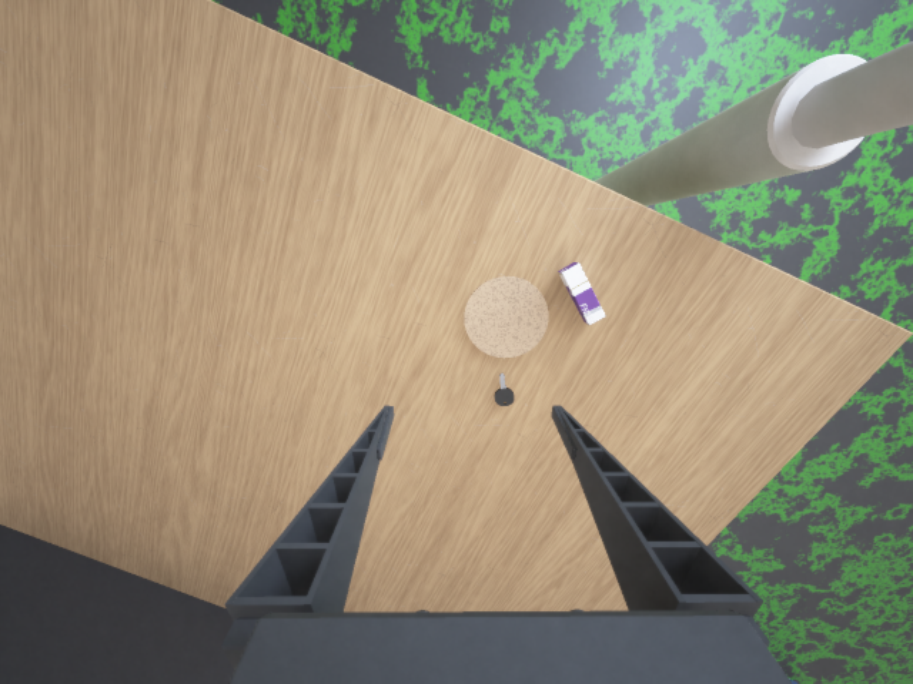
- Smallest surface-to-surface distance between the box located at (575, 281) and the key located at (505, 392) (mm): 115 millimeters
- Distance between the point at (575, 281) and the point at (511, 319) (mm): 83 millimeters
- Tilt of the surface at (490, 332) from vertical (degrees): 90°
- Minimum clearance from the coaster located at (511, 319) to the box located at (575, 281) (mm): 27 millimeters
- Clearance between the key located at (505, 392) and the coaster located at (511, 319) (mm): 21 millimeters
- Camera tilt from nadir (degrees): 18°
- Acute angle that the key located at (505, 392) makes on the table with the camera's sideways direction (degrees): 63°
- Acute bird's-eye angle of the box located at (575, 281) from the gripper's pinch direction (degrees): 58°
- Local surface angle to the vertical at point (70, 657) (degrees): 0°
